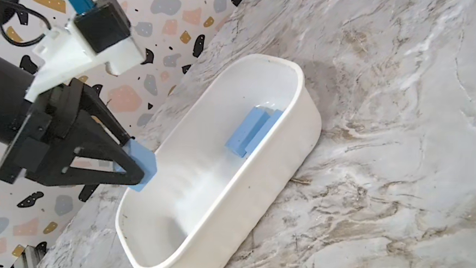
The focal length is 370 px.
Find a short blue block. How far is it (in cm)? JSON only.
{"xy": [255, 118], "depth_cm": 45.5}
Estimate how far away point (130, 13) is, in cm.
69.9
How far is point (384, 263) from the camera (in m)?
0.284
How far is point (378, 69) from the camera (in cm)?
40.2
